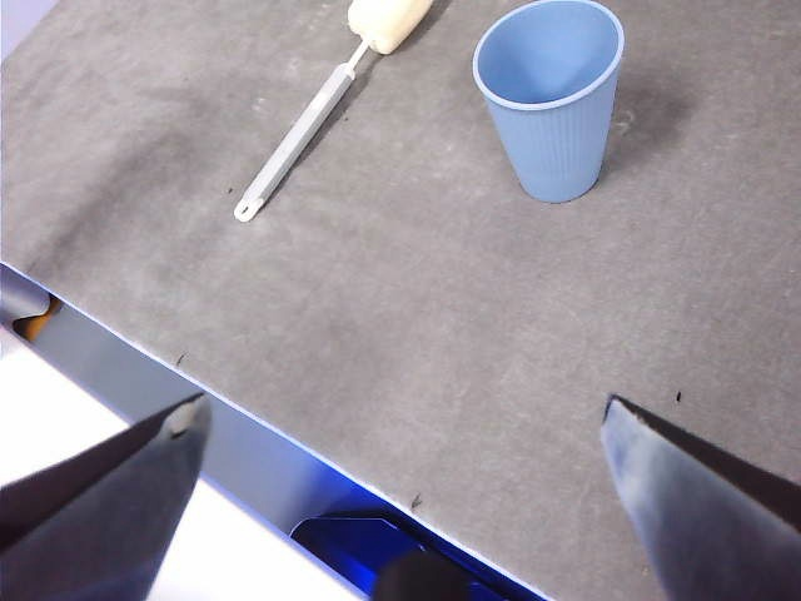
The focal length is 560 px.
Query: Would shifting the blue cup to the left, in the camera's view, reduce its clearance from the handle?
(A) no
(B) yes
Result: B
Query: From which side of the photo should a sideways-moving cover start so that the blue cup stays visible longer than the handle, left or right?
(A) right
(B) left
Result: B
